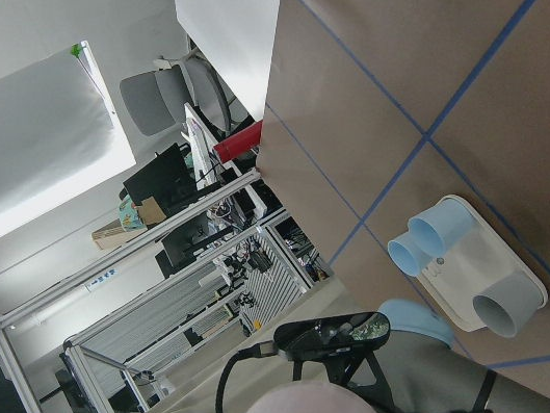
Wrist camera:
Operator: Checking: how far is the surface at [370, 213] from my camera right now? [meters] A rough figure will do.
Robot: 1.10 meters
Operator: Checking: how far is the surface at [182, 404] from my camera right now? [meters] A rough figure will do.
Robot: 1.87 meters
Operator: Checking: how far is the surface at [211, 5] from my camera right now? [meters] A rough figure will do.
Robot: 1.47 meters
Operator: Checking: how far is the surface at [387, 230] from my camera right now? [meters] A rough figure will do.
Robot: 1.07 meters
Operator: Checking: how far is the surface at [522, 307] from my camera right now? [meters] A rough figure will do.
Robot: 0.73 meters
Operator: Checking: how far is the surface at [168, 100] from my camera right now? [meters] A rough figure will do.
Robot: 3.18 meters
